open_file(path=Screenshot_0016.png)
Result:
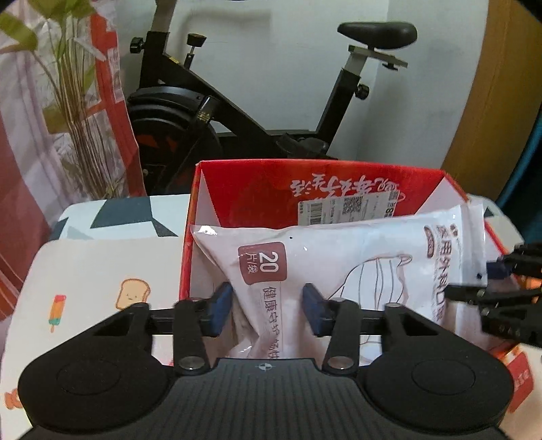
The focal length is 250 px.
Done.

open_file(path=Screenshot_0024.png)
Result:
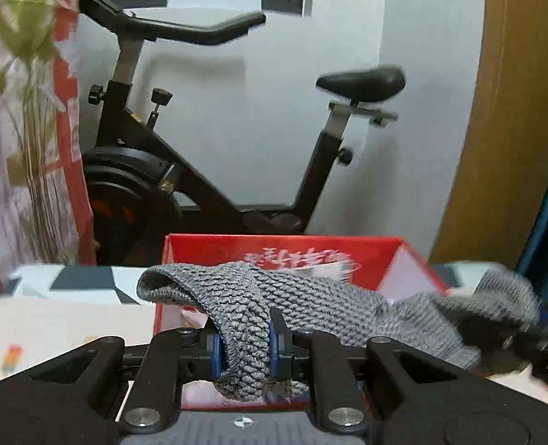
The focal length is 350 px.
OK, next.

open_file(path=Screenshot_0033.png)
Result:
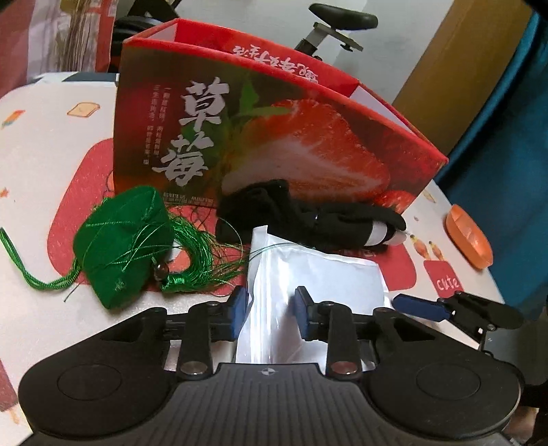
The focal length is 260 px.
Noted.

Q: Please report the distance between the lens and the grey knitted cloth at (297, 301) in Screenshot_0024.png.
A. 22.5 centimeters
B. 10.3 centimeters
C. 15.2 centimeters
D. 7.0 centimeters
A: C.
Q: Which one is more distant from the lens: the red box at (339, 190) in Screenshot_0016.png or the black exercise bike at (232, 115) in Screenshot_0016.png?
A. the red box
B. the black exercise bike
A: B.
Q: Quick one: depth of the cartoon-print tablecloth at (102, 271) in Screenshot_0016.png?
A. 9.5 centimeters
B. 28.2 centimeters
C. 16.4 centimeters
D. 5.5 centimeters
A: B.
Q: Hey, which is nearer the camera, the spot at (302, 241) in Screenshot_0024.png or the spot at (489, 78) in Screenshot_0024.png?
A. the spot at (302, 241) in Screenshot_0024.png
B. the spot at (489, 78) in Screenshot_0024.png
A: A.
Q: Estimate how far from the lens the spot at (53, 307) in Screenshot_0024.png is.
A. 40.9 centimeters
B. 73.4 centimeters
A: A.
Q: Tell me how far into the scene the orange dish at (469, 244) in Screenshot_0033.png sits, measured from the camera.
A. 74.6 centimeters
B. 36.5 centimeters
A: B.
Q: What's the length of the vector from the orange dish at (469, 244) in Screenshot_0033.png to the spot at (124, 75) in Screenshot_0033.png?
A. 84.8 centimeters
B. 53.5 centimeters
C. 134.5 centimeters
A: B.
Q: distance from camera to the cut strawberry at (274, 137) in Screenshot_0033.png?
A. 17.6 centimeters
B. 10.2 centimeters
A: A.
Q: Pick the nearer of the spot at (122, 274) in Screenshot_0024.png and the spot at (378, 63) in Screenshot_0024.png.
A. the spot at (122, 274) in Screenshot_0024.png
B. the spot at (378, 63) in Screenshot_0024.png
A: A.
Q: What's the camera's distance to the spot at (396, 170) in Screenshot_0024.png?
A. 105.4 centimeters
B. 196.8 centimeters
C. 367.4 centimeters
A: A.
